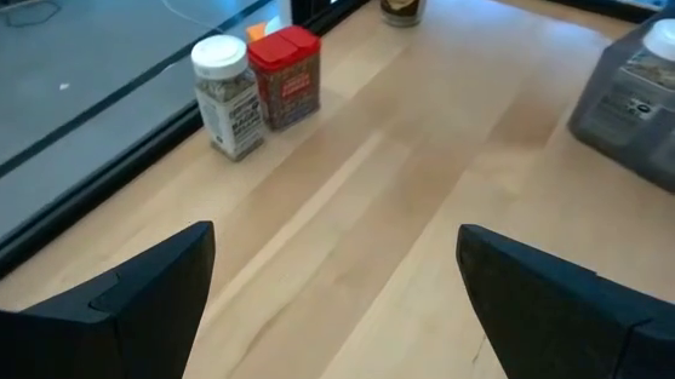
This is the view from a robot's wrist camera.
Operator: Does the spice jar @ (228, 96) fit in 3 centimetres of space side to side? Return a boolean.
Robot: False
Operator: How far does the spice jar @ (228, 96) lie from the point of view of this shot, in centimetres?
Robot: Approx. 32.6 centimetres.
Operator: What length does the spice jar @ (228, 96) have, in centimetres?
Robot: Approx. 11.5 centimetres.
